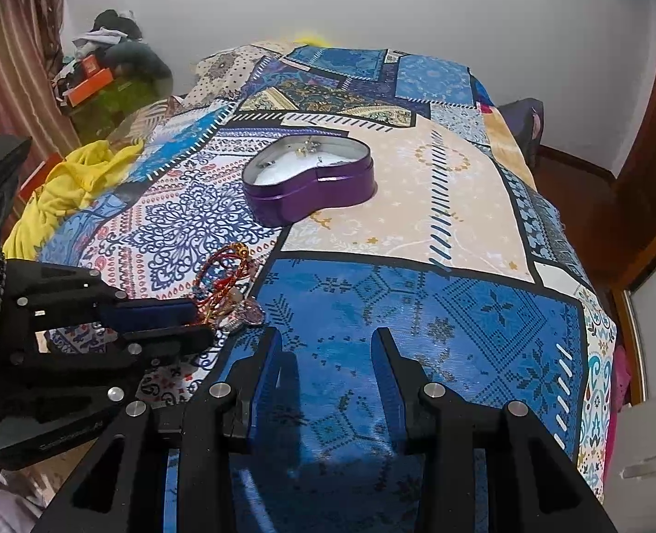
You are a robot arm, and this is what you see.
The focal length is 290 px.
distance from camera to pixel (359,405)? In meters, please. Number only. 0.112
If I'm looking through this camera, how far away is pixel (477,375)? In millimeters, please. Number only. 110
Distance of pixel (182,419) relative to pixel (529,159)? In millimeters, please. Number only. 1503
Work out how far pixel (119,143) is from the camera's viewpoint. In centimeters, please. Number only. 81.4
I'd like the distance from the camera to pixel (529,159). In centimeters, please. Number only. 104.2
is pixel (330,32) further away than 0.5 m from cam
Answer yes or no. yes
